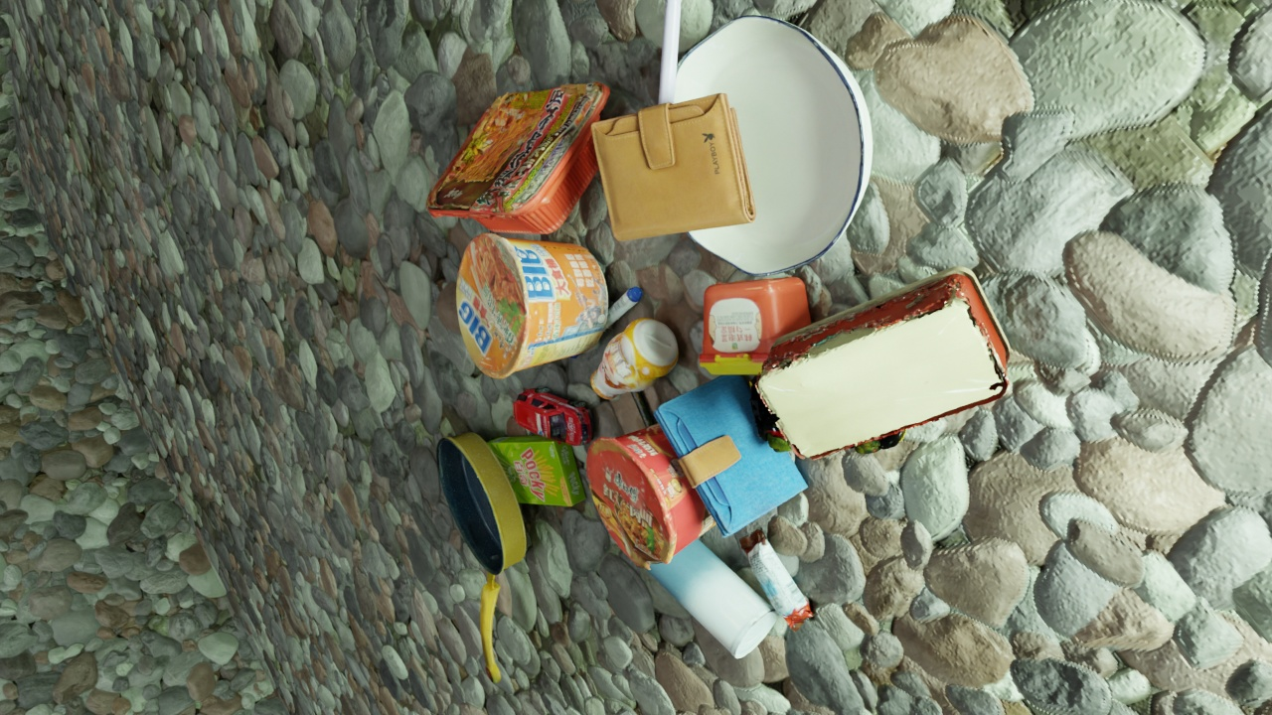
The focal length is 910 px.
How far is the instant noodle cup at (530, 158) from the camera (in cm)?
90.8
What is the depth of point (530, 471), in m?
1.15
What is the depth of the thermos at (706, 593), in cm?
96.9
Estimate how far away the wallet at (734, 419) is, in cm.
83.5
